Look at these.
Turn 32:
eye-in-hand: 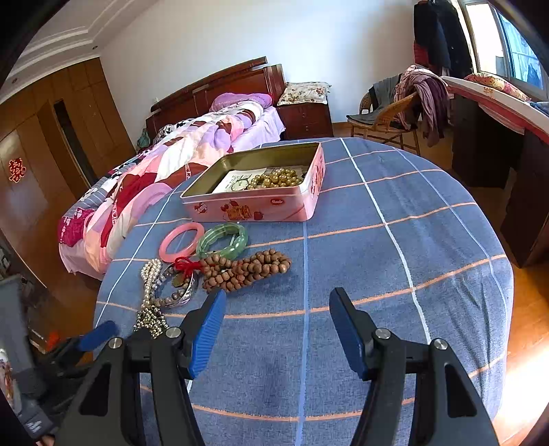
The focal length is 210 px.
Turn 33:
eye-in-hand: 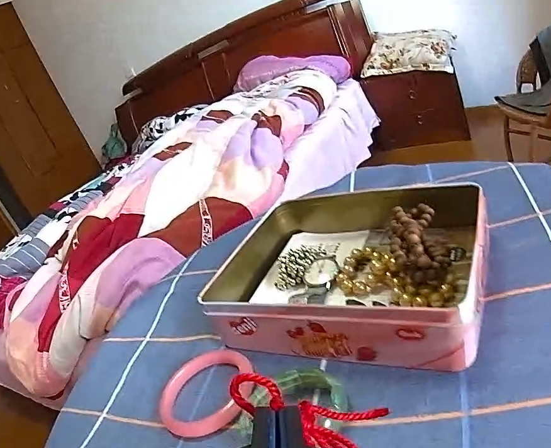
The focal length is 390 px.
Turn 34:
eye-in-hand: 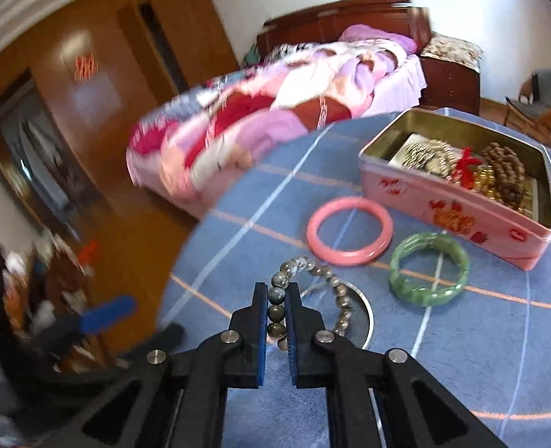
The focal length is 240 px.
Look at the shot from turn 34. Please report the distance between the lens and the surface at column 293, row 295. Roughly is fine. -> 10 cm
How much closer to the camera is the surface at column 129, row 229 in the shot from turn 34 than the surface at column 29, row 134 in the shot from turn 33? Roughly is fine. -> 117 cm
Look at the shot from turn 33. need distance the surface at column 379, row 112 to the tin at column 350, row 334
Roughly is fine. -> 202 cm
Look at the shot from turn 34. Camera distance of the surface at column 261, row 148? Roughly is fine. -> 58 cm
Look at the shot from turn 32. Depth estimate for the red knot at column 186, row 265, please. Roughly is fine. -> 22 cm
